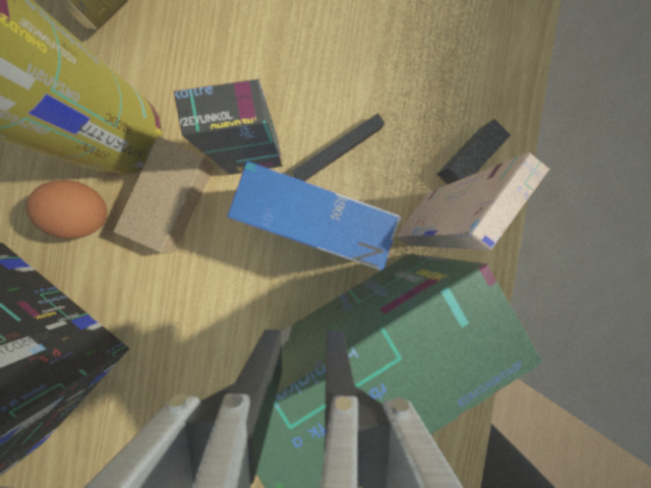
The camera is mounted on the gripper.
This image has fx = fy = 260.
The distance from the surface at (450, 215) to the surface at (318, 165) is 4 inches.
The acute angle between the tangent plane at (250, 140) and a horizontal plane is 90 degrees.
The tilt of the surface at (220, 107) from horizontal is 0 degrees.
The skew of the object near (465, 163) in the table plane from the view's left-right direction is 47 degrees.
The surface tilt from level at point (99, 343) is 90 degrees.
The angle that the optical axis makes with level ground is 87 degrees.
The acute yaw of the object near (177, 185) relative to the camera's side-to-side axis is 66 degrees.
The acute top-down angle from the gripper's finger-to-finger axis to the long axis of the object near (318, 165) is 36 degrees.
